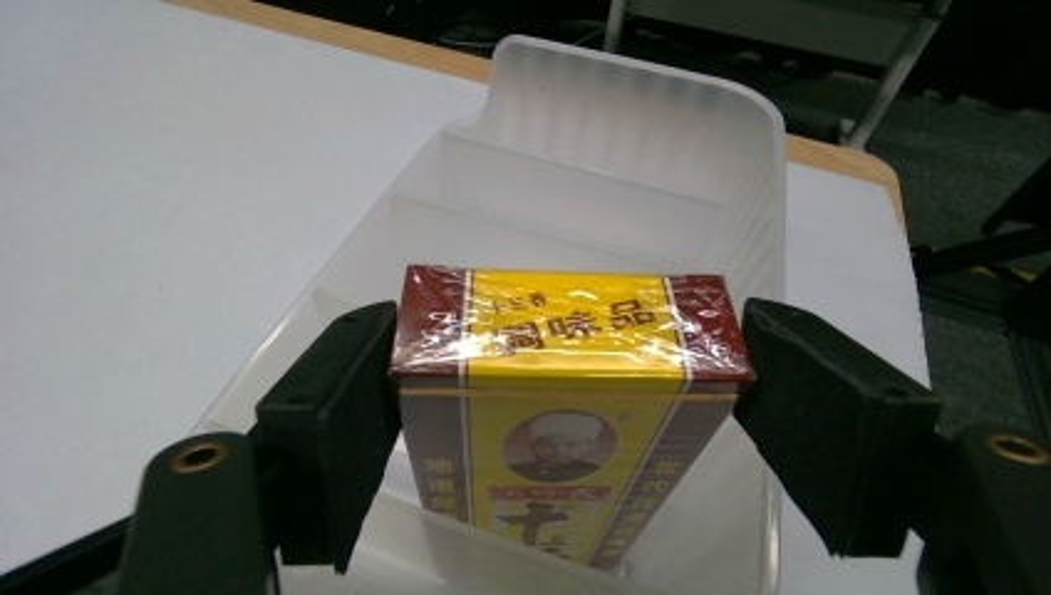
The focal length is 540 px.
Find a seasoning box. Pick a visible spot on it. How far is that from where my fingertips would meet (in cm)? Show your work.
Where the fingertips would meet: pixel (567, 328), depth ≈ 11.2 cm
Seasoning box: pixel (571, 375), depth ≈ 7.7 cm
Forward = object depth - fingertip depth = 7.7 - 11.2 = -3.5 cm
Right of the fingertips ≈ -0.2 cm
Down from the fingertips ≈ 0.5 cm
Distance = √(forward² + right² + down²) = √((-3.5)² + (-0.2)² + 0.5²) = 3.5 cm
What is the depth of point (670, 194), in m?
0.22
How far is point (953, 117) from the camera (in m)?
1.83
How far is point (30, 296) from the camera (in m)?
0.24
